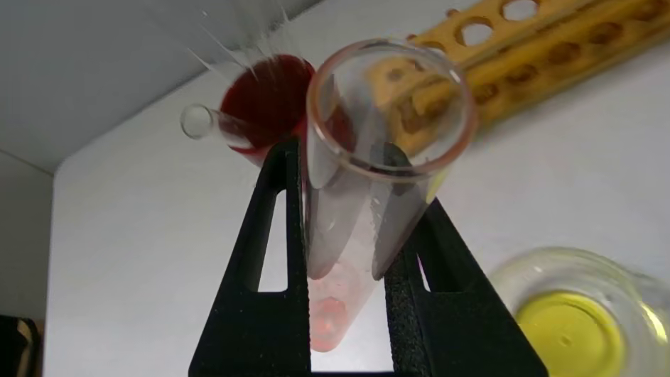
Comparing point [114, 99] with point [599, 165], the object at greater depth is point [114, 99].
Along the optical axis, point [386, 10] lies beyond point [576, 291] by 6 inches.
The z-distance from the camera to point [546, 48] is 13 inches.
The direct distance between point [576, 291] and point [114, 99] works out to 19 inches.
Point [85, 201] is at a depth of 20 inches.
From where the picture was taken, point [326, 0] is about 18 inches away.
